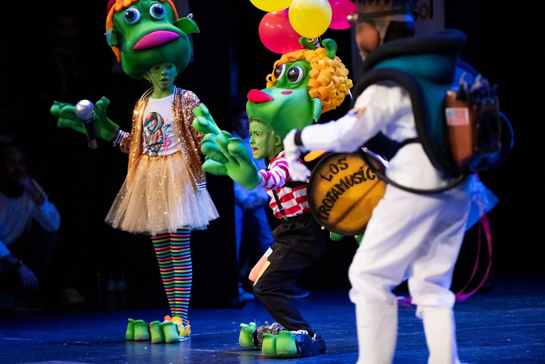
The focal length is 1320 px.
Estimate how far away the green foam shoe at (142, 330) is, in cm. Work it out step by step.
Opposite edges: (141, 319), (141, 340)
Real span across the view ≈ 11.9 cm
Span in the image = 340 − 319 = 21 px
Distance = focal length × real span ÷ span in the image = 1320 × 11.9 ÷ 21 = 748.0 cm
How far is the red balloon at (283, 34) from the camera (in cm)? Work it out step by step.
Opposite edges: (283, 10), (282, 53)
Real span across the view ≈ 22.9 cm
Span in the image = √((283 − 282)² + (53 − 10)²) = 43 px
Distance = focal length × real span ÷ span in the image = 1320 × 22.9 ÷ 43 = 703.0 cm
